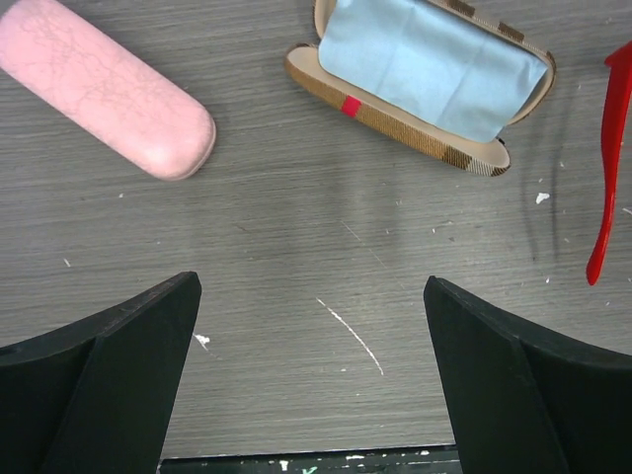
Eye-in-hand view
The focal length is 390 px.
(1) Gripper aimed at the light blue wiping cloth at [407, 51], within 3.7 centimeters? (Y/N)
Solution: N
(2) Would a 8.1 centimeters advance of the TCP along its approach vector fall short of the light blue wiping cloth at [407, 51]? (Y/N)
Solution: Y
